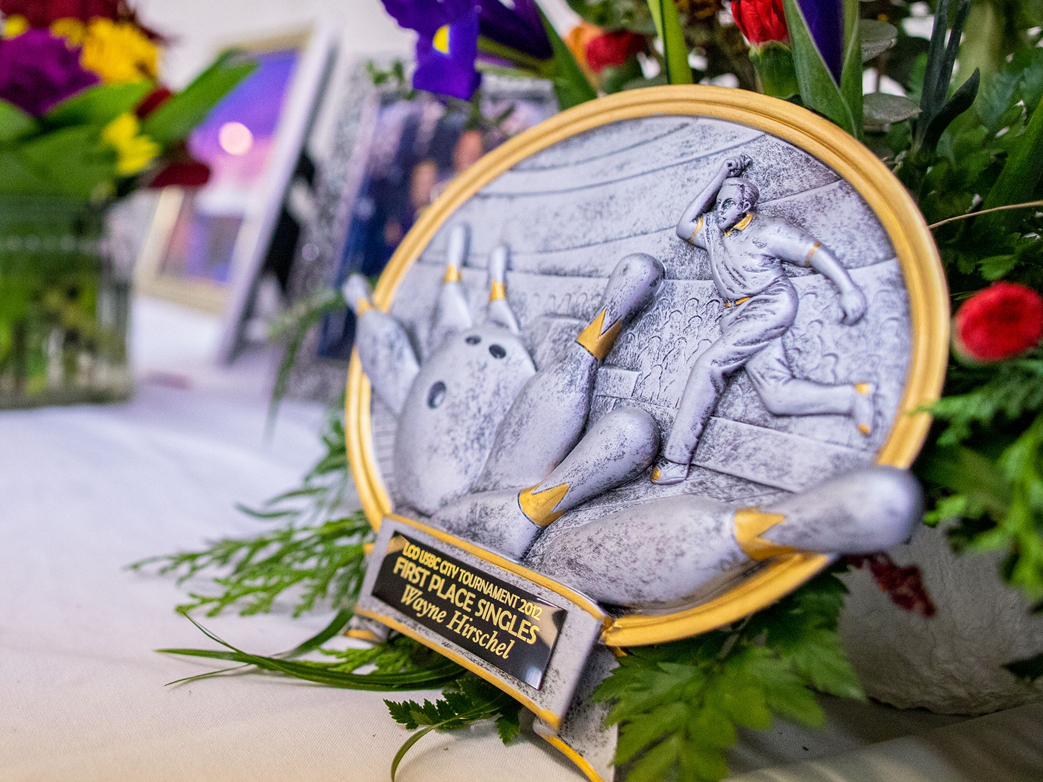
Input: How far is it from the engraved nameplate @ column 481, row 612 over to the glass jar vase @ column 19, row 305? Give it in centimetres.
Output: 38.6
Input: Looking at this photo, is the engraved nameplate @ column 481, row 612 or the glass jar vase farther from where the picture was taken?
Output: glass jar vase
